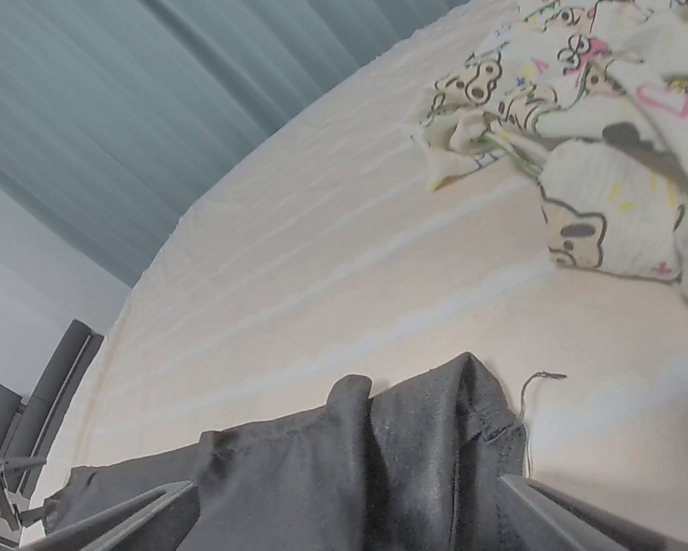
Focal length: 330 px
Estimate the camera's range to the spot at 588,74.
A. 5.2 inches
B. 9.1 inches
A. 5.2 inches
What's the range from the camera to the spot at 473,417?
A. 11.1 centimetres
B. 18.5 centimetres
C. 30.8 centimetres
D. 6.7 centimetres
A. 11.1 centimetres
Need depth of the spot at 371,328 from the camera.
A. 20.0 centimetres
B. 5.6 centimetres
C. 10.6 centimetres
A. 20.0 centimetres
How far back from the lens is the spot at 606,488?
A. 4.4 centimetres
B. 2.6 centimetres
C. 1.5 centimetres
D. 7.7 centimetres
D. 7.7 centimetres
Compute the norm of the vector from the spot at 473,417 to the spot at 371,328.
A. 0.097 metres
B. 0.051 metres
A. 0.097 metres
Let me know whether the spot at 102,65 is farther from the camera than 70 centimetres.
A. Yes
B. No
A. Yes
